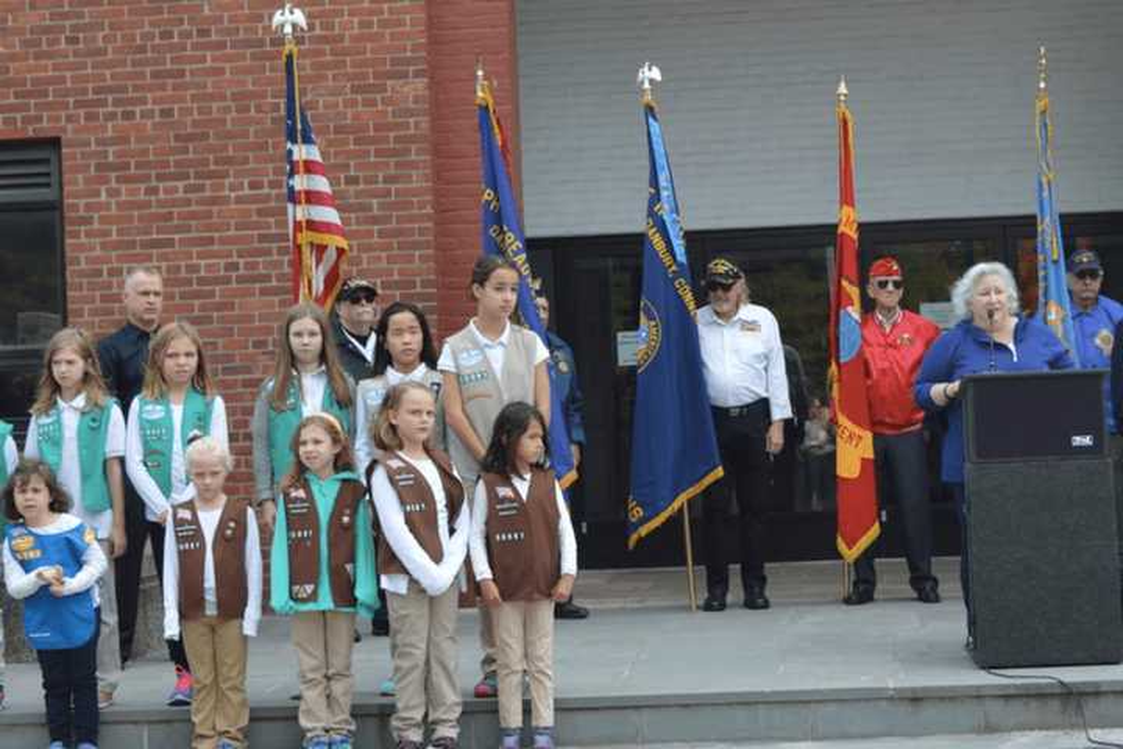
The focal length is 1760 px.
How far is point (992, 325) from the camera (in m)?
8.82
